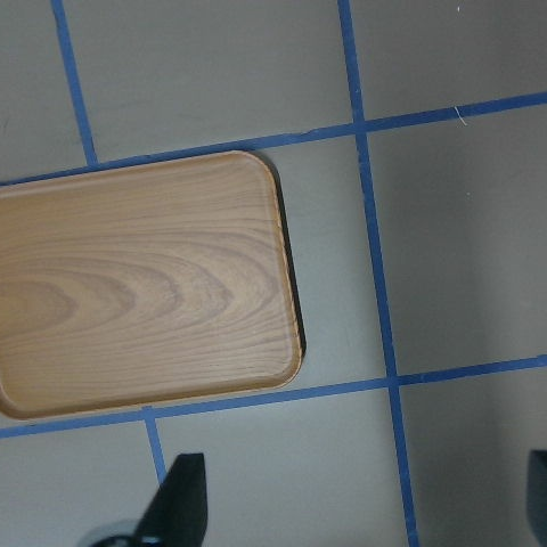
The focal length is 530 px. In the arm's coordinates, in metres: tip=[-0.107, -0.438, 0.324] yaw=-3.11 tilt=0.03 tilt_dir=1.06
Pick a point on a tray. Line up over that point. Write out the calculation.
Tray: at (132, 285)
Where the gripper would land: (344, 286)
Error right in the image ≈ -0.198 m
Error up in the image ≈ 0.004 m
Image right, in the arm's axes = (cos(yaw), sin(yaw)) = (cos(-3.11), sin(-3.11)) = (-1.000, -0.032)
Image up, in the arm's axes = (-sin(yaw), cos(yaw)) = (0.032, -1.000)
Move = error right · image right + error up · image up = -0.198 · (-1.000, -0.032) + 0.004 · (0.032, -1.000) = (0.198, 0.002) m
Target = tip + move = (-0.107, -0.438) + (0.198, 0.002) = (0.091, -0.436) m
Length of the move = √(0.198² + 0.002²) = 0.198 m
Already lined up (within 0.02 m)? 0.198 ≥ 0.02, so no
